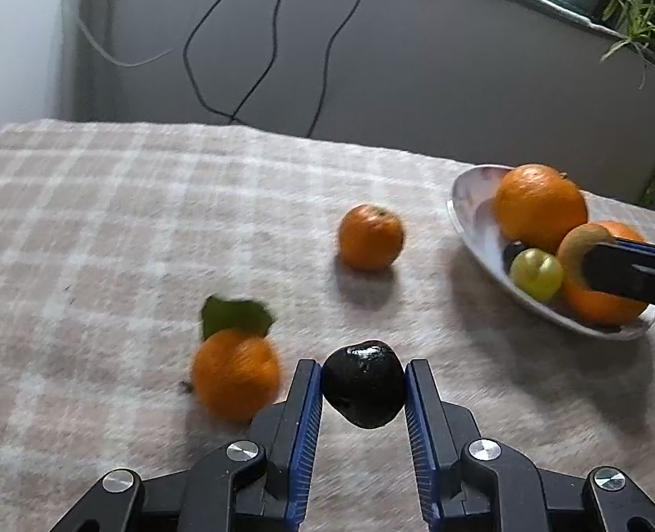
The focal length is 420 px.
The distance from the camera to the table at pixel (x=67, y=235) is 0.216 m.
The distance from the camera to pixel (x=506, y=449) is 0.075 m.
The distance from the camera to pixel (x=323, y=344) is 0.202 m.
